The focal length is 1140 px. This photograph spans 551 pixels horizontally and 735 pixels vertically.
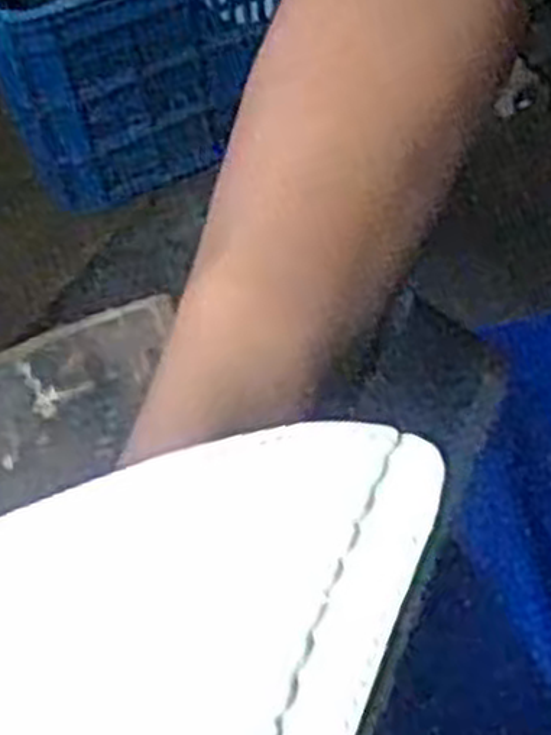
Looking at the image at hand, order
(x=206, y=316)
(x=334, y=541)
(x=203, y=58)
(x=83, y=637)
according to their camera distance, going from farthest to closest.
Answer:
(x=203, y=58) > (x=206, y=316) > (x=334, y=541) > (x=83, y=637)

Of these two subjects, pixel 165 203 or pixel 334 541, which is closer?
pixel 334 541

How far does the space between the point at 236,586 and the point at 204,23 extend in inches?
42.84

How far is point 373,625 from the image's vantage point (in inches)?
9.01

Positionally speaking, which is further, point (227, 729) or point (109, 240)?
point (109, 240)

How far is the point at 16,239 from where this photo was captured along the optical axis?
1399mm

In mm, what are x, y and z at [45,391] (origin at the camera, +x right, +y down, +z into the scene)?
(-72, 7, 367)

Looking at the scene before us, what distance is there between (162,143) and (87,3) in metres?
0.225

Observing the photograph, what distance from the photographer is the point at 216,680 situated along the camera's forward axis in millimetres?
211

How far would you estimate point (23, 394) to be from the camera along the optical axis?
1.204 feet

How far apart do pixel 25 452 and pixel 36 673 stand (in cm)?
16.1

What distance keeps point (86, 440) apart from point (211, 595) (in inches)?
5.72

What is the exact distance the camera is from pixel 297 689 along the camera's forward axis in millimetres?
215

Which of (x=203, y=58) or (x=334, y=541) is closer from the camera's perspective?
(x=334, y=541)

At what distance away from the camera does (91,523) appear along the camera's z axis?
0.213 m

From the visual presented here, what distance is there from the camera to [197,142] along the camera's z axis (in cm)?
133.9

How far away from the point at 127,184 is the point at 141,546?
117.6cm

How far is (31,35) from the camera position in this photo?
1.147 metres

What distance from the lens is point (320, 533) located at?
9.16 inches

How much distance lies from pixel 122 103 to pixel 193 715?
112.9 centimetres

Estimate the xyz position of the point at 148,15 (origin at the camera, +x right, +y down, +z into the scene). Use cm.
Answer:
(-13.6, -37.4, 118.4)

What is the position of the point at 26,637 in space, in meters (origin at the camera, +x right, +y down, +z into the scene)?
(-0.042, 0.044, 0.203)

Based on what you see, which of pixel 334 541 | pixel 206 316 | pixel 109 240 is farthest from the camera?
pixel 109 240
